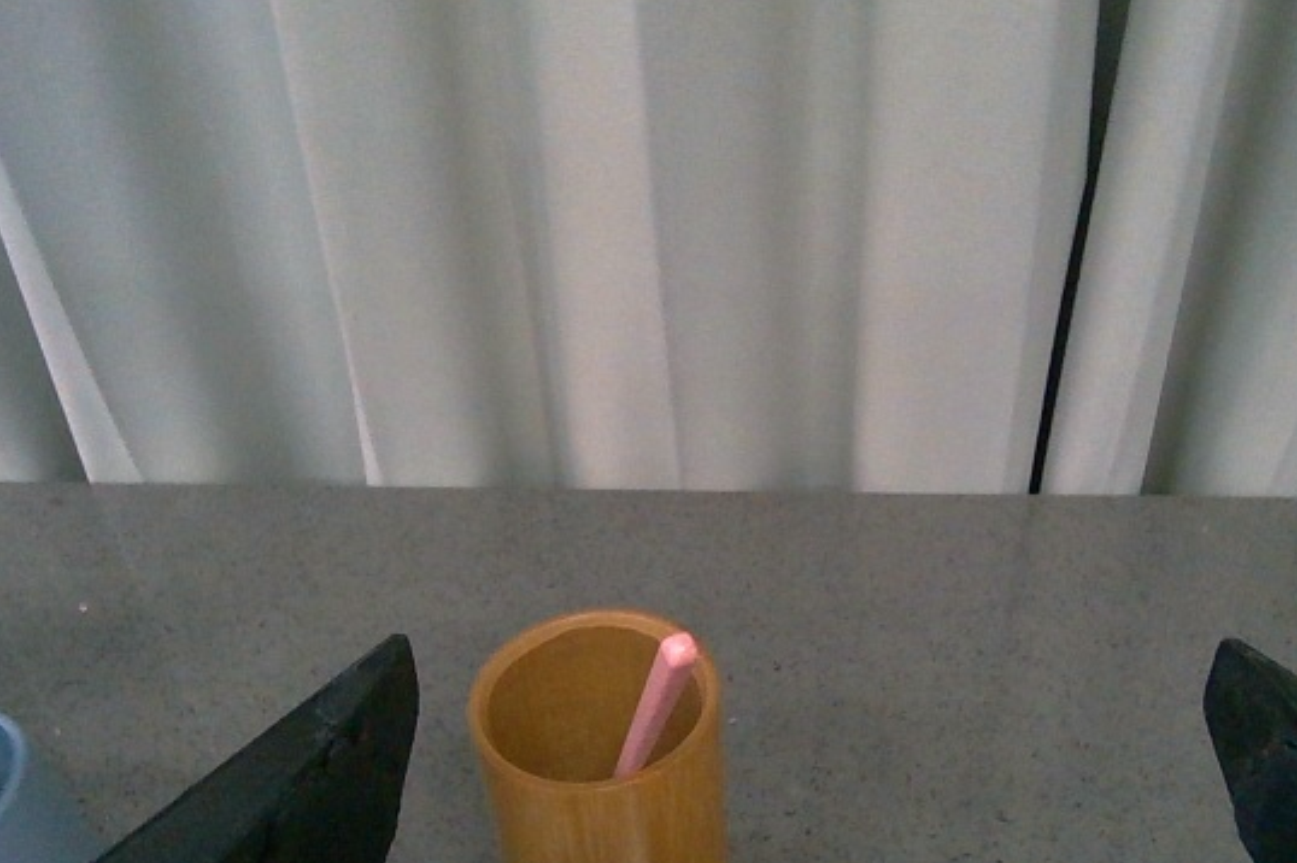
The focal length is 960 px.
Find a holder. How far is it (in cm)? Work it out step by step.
Position in the image: (606, 847)
Endpoints: (494, 818), (723, 809)
Apparent span = √((723 - 494)² + (818 - 809)²) = 229 px
True span ≈ 7.1 cm
Distance = focal length · true span / apparent span = 960 · 7.1 / 229 = 29.8 cm
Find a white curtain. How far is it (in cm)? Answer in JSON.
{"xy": [668, 174], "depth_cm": 53.4}
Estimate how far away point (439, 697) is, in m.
0.48
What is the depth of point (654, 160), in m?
0.53
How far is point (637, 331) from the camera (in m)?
0.59
